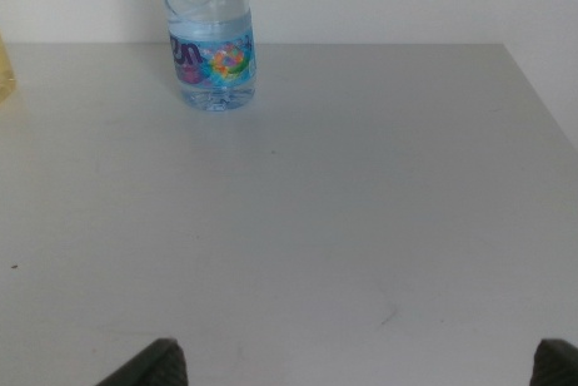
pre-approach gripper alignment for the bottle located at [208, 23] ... 10.1 centimetres to the left; 6.9 centimetres up
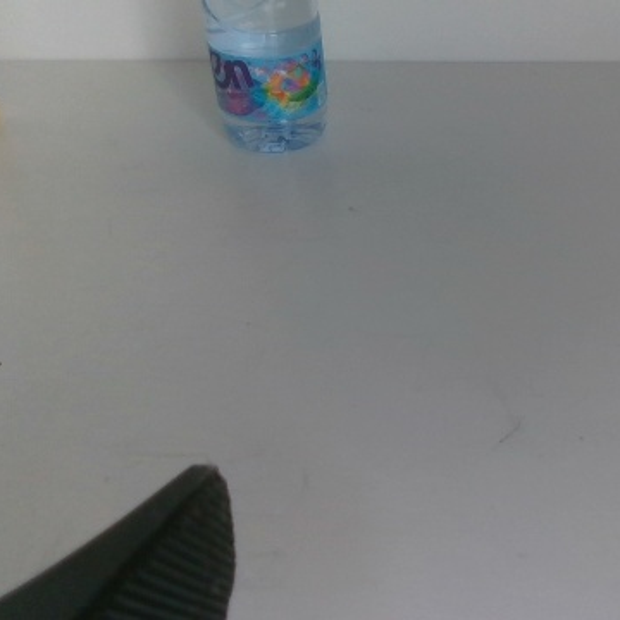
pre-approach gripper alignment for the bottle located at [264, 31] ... 10.0 centimetres to the left; 6.9 centimetres up
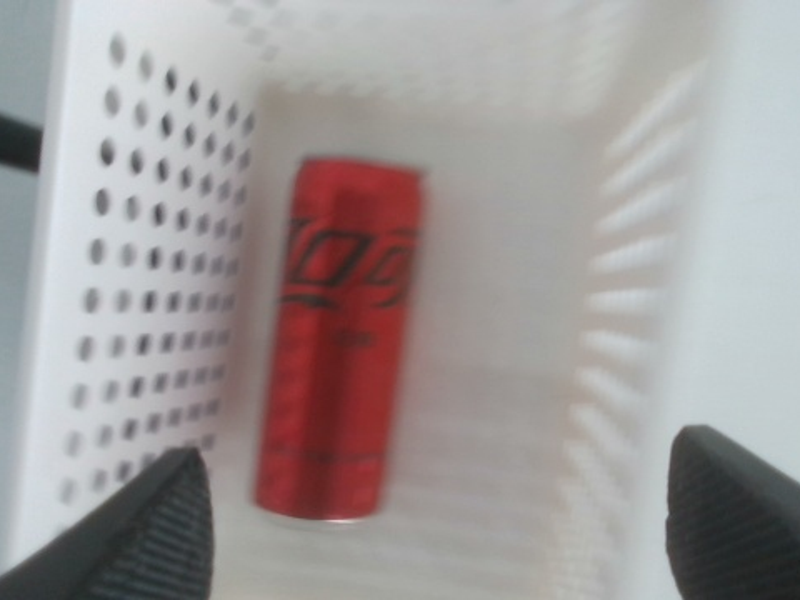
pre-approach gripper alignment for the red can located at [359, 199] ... 2.6 centimetres to the left; 0.9 centimetres up
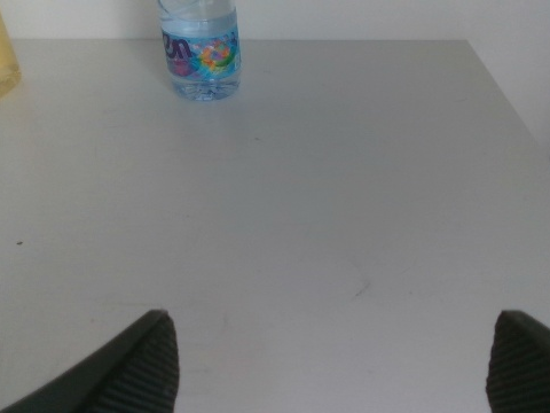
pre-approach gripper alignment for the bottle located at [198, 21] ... 10.0 centimetres to the left; 6.9 centimetres up
